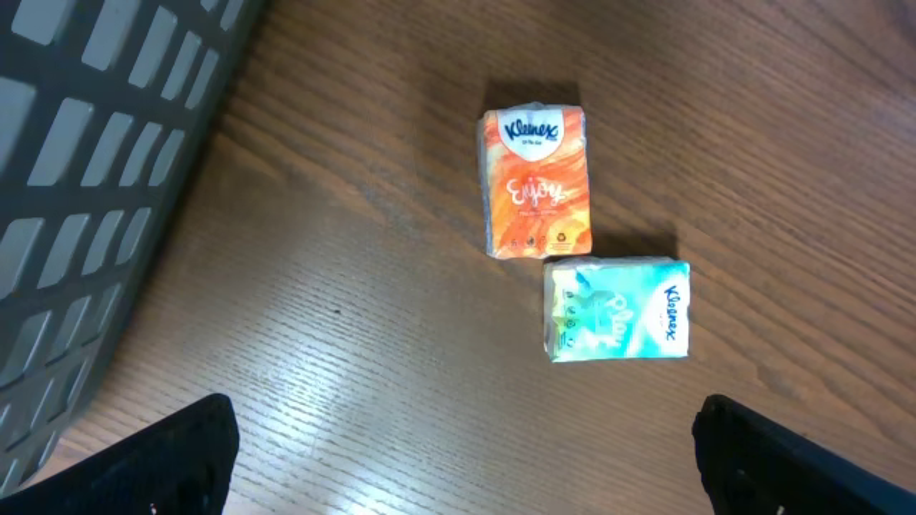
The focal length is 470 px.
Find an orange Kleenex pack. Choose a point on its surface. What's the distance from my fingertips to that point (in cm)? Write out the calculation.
Where the fingertips would meet: at (457, 423), depth ≈ 9.5 cm
Orange Kleenex pack: at (533, 133), depth ≈ 22.9 cm
Ahead = object depth − fingertip depth = 22.9 − 9.5 = 13.4 cm
Right of the fingertips ≈ 3.6 cm
Down from the fingertips ≈ -9.6 cm
Straight-line distance = √(ahead² + right² + down²) = √(13.4² + 3.6² + (-9.6)²) = 16.9 cm
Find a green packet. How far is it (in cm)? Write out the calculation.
Location: (616, 299)
Edges: (546, 309), (687, 309)
Size in pixels = 687 − 546 = 141 px
Physical size ≈ 7.4 cm
Depth = focal length × physical size ÷ size in pixels = 470 × 7.4 ÷ 141 = 24.7 cm
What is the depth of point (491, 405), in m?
0.270
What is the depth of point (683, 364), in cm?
27.8
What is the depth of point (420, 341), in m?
0.263
